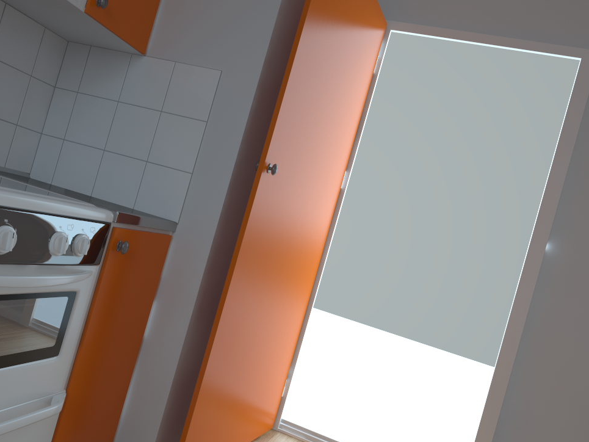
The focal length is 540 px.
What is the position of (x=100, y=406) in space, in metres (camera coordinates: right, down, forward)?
(-0.62, 0.59, 1.70)

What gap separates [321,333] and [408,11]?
398 inches

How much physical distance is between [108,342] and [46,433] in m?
0.30

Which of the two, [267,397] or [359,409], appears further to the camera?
[359,409]

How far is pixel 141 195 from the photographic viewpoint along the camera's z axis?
191cm

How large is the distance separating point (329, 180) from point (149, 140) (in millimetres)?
849

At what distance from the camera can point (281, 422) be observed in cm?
262

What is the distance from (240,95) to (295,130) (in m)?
0.23

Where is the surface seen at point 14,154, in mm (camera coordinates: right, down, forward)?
(-1031, -246, 1954)

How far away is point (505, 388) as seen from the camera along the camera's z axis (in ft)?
7.74

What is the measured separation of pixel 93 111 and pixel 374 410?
21.0 ft

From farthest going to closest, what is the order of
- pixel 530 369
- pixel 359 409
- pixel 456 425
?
pixel 456 425 > pixel 359 409 > pixel 530 369

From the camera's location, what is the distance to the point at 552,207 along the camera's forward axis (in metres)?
2.38

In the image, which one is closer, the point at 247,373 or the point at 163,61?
the point at 163,61

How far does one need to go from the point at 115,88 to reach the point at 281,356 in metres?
1.33

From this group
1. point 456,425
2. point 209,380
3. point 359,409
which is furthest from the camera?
point 456,425

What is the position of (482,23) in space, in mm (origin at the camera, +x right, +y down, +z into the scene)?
(876, -922, 2556)

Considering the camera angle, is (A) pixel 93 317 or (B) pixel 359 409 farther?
(B) pixel 359 409

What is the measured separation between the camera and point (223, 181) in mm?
1833

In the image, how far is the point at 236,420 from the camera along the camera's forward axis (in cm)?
213

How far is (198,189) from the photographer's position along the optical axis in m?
1.86

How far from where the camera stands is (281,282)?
2196mm

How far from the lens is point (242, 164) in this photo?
1.89 meters
